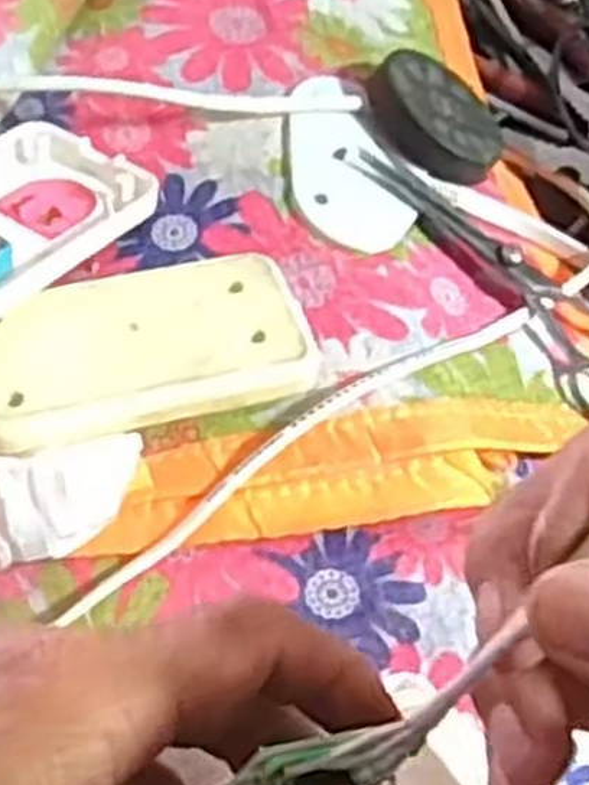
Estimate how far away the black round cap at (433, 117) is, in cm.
44.4
